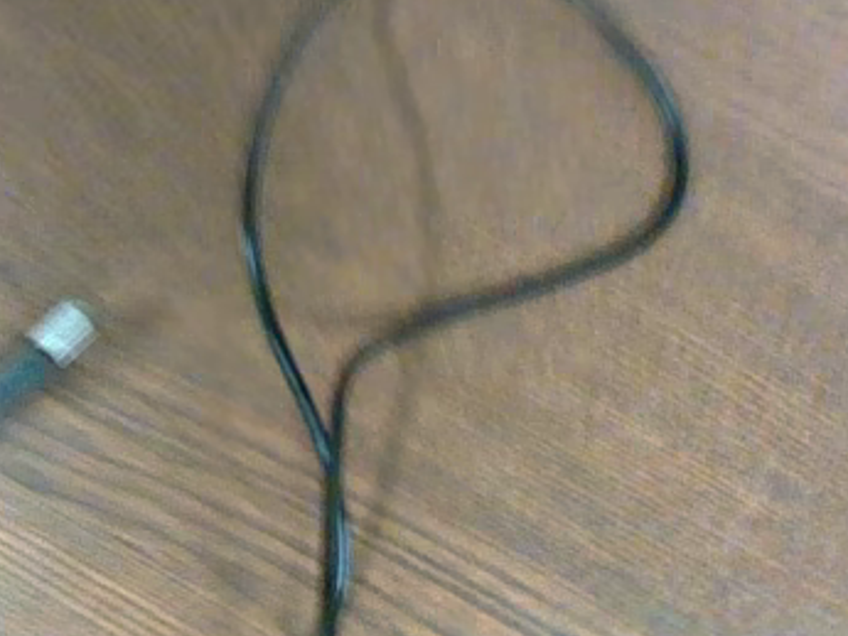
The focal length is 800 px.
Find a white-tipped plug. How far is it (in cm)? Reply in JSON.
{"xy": [60, 335], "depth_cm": 19.3}
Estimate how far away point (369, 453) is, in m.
0.196
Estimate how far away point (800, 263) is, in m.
0.208
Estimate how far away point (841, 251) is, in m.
0.209
